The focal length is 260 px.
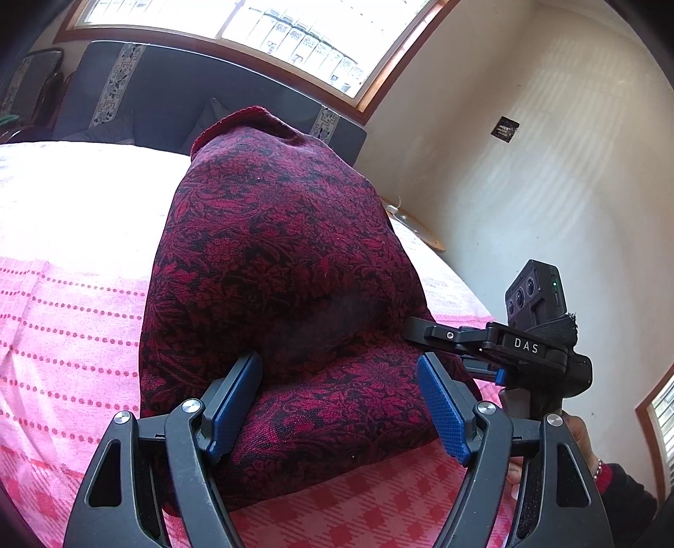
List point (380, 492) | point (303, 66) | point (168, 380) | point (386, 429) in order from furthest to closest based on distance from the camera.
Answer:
point (303, 66), point (380, 492), point (386, 429), point (168, 380)

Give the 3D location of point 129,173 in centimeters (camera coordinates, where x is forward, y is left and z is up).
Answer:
(22.3, 25.6, 13.7)

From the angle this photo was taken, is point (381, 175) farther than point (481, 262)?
Yes

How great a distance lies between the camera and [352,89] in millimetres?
1315

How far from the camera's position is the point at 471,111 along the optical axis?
1426mm

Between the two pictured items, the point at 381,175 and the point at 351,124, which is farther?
the point at 381,175

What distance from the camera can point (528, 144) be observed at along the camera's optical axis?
115.2 cm

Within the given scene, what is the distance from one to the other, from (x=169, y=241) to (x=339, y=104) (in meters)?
1.466

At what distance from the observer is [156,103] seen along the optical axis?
0.642m

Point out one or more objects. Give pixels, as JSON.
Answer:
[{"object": "dark sofa", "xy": [147, 92]}]

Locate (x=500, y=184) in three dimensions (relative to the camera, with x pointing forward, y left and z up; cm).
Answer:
(133.4, -103.0, 63.7)

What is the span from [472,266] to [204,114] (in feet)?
5.369

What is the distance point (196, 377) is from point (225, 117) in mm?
1043

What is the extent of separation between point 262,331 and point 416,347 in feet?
0.363

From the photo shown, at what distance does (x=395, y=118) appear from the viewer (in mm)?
1391

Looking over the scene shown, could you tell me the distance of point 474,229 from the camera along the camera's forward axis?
148.1cm

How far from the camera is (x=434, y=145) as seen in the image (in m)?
1.635

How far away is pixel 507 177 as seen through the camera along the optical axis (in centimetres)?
129.3
